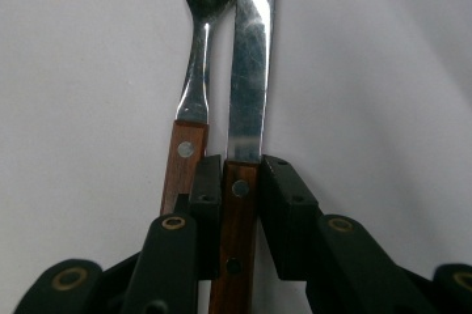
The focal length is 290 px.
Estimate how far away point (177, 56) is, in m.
0.113
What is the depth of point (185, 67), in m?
0.112
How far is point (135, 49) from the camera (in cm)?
11.4
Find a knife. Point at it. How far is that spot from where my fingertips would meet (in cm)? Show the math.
Where the fingertips would meet: at (234, 173), depth ≈ 11.2 cm
Knife: at (232, 285), depth ≈ 8.5 cm
Ahead = object depth − fingertip depth = 8.5 − 11.2 = -2.7 cm
Right of the fingertips ≈ -0.3 cm
Down from the fingertips ≈ 3.2 cm
Distance = √(ahead² + right² + down²) = √((-2.7)² + (-0.3)² + 3.2²) = 4.2 cm
